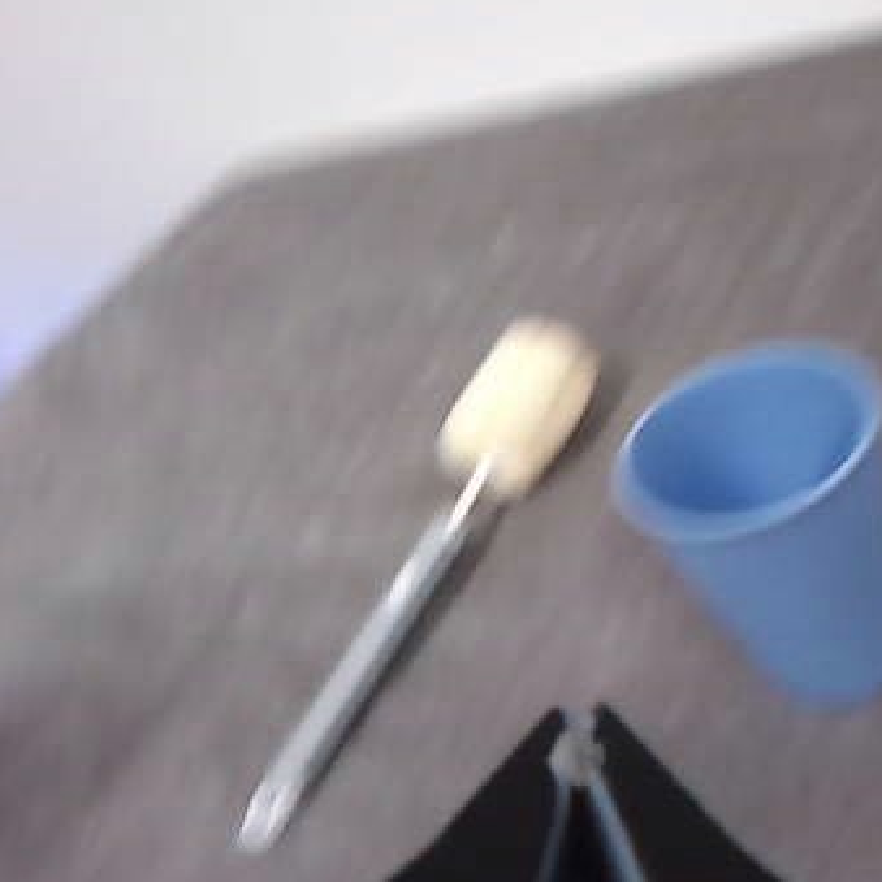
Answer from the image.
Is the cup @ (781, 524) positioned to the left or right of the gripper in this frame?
right

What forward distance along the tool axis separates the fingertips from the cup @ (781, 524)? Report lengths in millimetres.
186

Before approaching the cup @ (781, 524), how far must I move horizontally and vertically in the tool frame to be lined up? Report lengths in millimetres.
56 right; 48 down

